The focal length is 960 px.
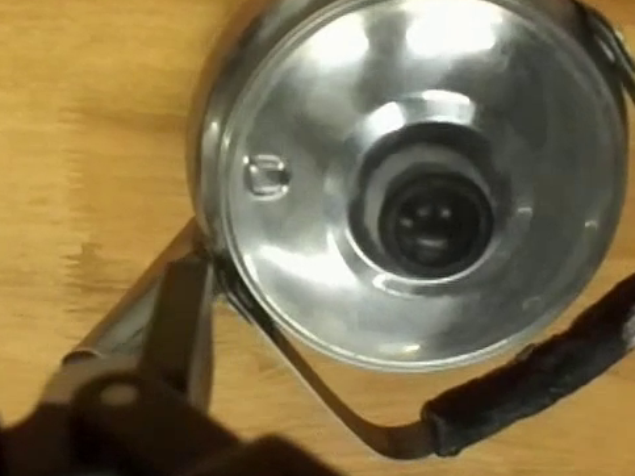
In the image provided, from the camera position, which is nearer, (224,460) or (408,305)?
(224,460)

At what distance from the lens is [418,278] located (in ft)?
0.731

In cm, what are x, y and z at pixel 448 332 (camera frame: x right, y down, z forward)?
(3.2, 2.2, 23.4)

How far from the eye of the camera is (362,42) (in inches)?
8.24

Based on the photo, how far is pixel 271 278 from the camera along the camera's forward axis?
227 mm

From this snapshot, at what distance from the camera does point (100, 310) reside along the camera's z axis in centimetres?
32.2

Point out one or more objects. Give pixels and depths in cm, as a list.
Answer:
- silvery lid (301, 94): 21.4 cm

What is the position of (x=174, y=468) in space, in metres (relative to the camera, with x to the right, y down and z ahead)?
(-0.015, 0.023, 0.099)

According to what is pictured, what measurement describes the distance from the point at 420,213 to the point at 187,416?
0.113m

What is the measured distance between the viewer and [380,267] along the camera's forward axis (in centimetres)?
22.3

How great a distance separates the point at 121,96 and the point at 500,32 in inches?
5.17

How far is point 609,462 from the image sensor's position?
0.356m

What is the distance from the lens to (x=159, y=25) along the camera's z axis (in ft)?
0.935

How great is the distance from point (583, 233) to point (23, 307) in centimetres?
18.7

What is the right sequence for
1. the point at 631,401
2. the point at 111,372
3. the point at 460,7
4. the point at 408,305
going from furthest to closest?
the point at 631,401, the point at 408,305, the point at 460,7, the point at 111,372

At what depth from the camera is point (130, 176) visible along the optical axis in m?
0.304

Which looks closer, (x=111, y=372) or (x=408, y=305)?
(x=111, y=372)
